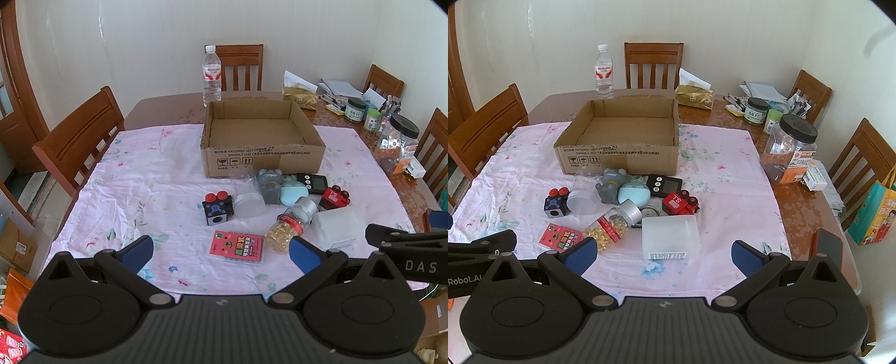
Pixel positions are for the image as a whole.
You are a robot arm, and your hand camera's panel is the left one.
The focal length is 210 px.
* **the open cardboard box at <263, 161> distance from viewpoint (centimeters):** 40
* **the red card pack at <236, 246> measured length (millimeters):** 80
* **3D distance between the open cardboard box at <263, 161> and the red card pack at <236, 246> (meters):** 0.18
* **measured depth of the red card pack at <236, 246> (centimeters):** 31
